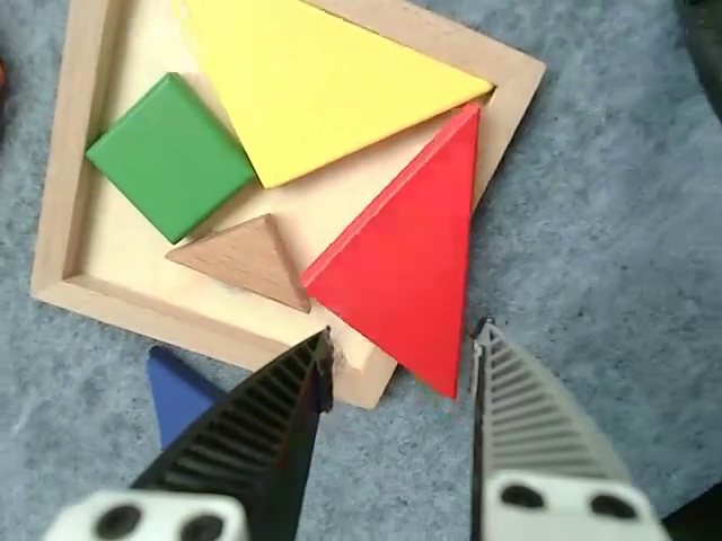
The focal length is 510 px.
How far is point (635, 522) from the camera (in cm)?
6.8
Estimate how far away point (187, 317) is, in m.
0.174
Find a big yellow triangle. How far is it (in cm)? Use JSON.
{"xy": [328, 79], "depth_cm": 13.7}
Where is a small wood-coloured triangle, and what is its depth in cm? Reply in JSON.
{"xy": [249, 259], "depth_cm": 15.8}
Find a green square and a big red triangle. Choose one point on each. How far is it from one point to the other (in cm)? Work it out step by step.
Green square: at (170, 158), depth ≈ 14.5 cm
Big red triangle: at (412, 265), depth ≈ 14.8 cm
Offset in the image plane ≈ 7.5 cm
Depth offset = 14.8 - 14.5 = 0.3 cm
Straight-line distance = √(offset in the image plane² + depth offset²) = √(7.5² + 0.3²) = 7.5 cm
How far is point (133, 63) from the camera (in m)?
0.143
